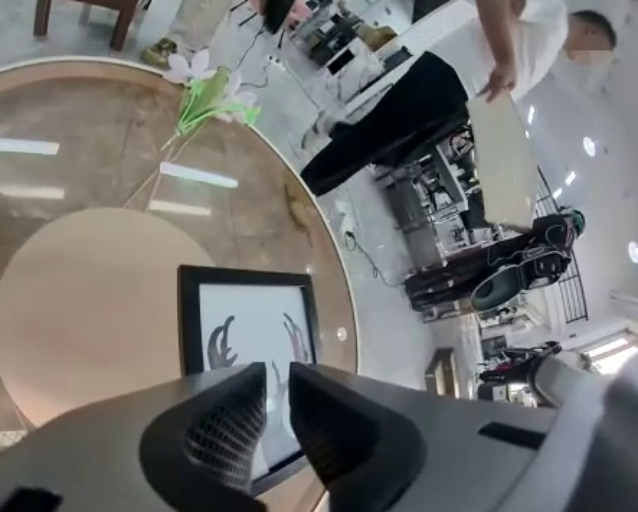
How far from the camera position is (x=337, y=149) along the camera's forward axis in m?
0.88

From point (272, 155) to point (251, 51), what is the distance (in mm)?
2033

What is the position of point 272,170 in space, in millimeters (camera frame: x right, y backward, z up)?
(-67, -311, 130)

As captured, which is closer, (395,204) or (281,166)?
(281,166)

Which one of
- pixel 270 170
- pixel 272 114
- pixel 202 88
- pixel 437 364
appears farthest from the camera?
pixel 437 364

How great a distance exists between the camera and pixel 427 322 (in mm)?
2204

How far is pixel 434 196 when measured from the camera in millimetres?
2888

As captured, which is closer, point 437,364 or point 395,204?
point 437,364

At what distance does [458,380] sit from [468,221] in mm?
1748

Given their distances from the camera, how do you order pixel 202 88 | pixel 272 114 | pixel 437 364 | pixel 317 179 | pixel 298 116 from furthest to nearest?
pixel 437 364 > pixel 298 116 > pixel 272 114 > pixel 317 179 > pixel 202 88

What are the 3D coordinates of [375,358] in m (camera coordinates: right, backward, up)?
(0.363, -1.301, -0.630)

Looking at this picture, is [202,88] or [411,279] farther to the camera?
[411,279]

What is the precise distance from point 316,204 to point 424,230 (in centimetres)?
250.3

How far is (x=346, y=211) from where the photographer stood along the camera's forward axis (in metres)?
1.48

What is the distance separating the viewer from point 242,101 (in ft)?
0.75

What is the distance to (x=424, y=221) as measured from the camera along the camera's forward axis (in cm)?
249.8

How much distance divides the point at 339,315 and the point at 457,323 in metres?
2.52

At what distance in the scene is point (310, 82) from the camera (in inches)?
86.27

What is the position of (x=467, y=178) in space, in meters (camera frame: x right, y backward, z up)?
(1.801, -2.374, 0.904)

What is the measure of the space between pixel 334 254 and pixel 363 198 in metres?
1.69

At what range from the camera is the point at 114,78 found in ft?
0.47

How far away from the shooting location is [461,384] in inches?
79.54

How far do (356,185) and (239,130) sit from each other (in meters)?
1.74
